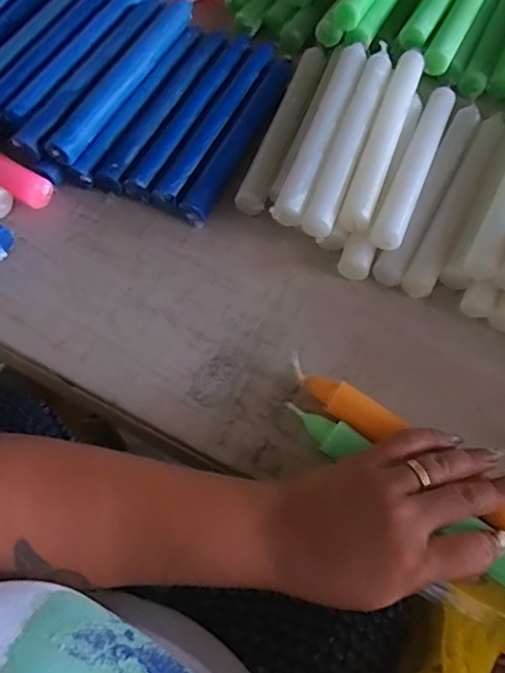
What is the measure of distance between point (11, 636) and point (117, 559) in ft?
0.256

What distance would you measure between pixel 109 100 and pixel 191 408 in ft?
0.841

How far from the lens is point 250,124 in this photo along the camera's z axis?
43.8 cm

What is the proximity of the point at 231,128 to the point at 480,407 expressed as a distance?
286 millimetres

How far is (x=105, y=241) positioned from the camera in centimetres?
40.4

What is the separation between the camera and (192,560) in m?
0.282

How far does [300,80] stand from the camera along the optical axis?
471 mm

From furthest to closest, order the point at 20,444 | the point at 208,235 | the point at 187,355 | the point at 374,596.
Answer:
the point at 208,235 > the point at 187,355 > the point at 20,444 > the point at 374,596

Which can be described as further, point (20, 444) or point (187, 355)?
point (187, 355)

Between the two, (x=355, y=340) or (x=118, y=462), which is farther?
(x=355, y=340)

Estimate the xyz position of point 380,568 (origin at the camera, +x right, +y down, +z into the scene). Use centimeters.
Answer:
(6.2, 11.3, 26.0)

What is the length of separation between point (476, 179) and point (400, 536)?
29.6cm

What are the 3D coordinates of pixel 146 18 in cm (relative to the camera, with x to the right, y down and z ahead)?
(-9.2, -27.6, 46.3)

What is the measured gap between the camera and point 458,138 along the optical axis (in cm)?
44.3

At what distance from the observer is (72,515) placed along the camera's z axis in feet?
0.909

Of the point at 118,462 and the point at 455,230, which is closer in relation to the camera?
the point at 118,462

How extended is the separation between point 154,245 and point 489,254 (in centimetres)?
24.2

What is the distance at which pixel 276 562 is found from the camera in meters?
0.276

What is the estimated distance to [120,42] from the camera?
0.444m

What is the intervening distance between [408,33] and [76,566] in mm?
487

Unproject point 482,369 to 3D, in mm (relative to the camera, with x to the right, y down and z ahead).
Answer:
(162, 23, 376)

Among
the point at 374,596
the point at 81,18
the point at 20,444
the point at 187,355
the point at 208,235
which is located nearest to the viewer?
the point at 374,596

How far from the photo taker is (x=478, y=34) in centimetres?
49.9
